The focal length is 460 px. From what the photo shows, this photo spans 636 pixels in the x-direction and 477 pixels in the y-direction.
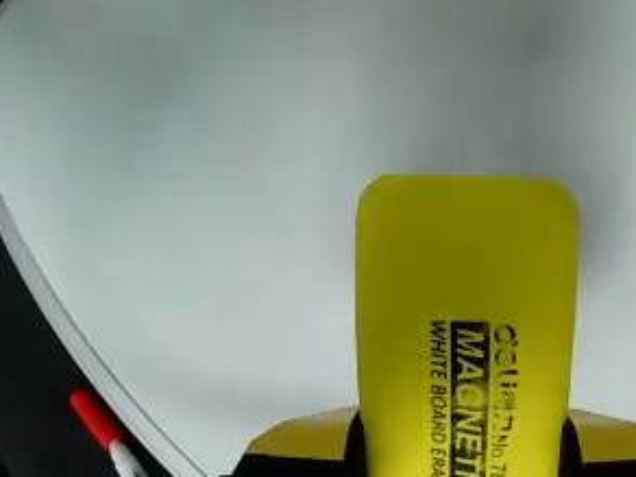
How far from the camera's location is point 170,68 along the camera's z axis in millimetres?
233

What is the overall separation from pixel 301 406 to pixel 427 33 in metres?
0.181

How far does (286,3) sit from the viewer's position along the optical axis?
0.710 ft

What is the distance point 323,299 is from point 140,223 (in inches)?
4.23

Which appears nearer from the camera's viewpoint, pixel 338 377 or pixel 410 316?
pixel 410 316

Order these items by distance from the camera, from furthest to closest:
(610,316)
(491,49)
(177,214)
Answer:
(177,214) > (491,49) > (610,316)

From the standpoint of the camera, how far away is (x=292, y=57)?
21.3 centimetres

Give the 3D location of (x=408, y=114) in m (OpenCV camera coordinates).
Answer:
(0.039, -0.055, 0.195)

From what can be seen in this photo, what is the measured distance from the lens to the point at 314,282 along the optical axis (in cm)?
20.3

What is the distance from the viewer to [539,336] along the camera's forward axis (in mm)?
80

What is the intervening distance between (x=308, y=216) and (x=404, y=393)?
12.6 centimetres

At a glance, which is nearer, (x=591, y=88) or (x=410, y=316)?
(x=410, y=316)

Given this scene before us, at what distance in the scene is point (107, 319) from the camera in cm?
23.6

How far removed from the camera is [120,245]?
235mm

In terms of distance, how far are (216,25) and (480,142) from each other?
15.3 cm

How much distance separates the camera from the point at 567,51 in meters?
0.176

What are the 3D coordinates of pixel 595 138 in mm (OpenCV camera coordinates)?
(120, -45, 171)
